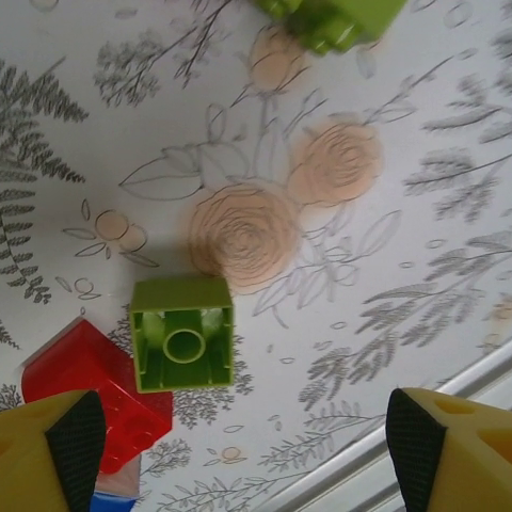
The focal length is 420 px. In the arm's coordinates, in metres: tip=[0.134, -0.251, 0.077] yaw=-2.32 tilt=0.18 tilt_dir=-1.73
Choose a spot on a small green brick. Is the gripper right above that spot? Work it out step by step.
Small green brick: pixel (180, 315)
Spot straight below the gripper: (224, 321)
Gap right in the picture ≈ -0.014 m
Gap up in the picture ≈ 0.001 m
Picture right, in the arm's axes = (cos(yaw), sin(yaw)) = (cos(-2.32), sin(-2.32)) = (-0.681, -0.732)
Picture up, in the arm's axes = (-sin(yaw), cos(yaw)) = (0.732, -0.681)
Move = gap right * picture right + gap up * picture up = -0.014 * (-0.681, -0.732) + 0.001 * (0.732, -0.681) = (0.010, 0.010) m
New position = tip + move = (0.134, -0.251) + (0.010, 0.010) = (0.144, -0.241) m
Length of the move = sqrt(0.010^2 + 0.010^2) = 0.014 m
Lined up (within 0.02 m)? 0.014 < 0.02, so yes
